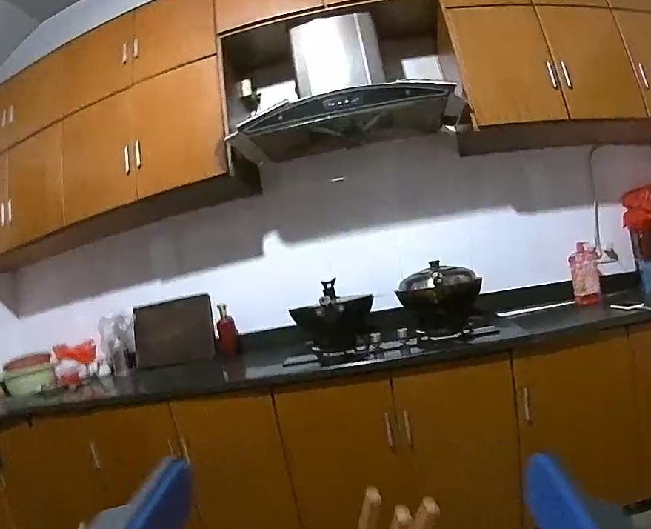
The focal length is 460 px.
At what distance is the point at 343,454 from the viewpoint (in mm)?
1360

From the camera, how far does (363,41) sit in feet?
5.49

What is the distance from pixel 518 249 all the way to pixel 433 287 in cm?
56.8

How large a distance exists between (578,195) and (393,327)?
40.42 inches

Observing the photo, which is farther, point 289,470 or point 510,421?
point 289,470

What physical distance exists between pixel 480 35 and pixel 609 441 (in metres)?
1.55

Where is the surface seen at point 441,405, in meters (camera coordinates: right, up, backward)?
(0.354, -0.427, -1.318)

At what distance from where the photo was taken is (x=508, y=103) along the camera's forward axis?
4.976ft

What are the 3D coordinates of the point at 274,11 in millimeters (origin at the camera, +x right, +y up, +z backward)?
(-225, 1050, -1676)

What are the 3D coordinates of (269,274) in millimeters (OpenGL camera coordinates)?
(-244, -41, -2007)

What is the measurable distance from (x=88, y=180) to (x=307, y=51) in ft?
3.46

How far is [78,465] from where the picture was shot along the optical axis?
152.0 cm

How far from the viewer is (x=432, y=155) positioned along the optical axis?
1.92 meters

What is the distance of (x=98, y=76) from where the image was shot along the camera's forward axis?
1.80 m

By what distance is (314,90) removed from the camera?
5.565 ft

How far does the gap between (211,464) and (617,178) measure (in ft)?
6.82

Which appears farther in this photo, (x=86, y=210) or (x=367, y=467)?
(x=86, y=210)

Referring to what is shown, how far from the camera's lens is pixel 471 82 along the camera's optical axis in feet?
5.06

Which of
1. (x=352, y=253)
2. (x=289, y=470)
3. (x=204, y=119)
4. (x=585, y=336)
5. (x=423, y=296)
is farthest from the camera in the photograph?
(x=352, y=253)

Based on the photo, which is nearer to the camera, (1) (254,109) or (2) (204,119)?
(2) (204,119)

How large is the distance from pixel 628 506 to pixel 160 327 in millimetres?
2104

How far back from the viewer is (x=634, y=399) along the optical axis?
120.7 cm

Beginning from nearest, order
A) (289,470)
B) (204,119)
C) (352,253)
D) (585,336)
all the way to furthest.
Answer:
1. (585,336)
2. (289,470)
3. (204,119)
4. (352,253)
